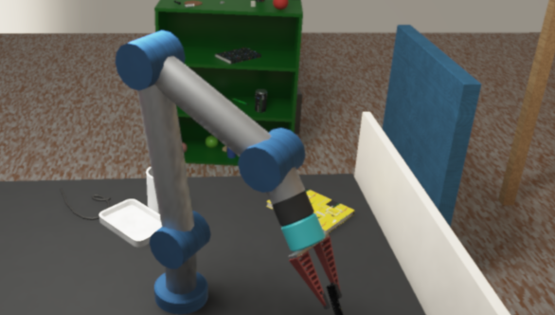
Input: Does the camera see the bolt at (337,309) from a shorter distance than the tray at (132,221)? True or false?
Output: true
Input: How far are the bolt at (337,309) and the spot at pixel (47,191) from each other?
Output: 0.90 m
Input: What's the distance from my viewpoint to the spot at pixel (85,184)?
Output: 1.66 m
Input: What distance is the spot at pixel (116,210) from the camera at?
Output: 1.54 m
Input: Answer this for the image: the spot at pixel (292,213) closer to the camera than the spot at pixel (265,197)? True or false?
Output: true
Input: Am I right that the spot at pixel (47,191) is closer to the camera than the spot at pixel (284,199), or not? True or false?
Output: false
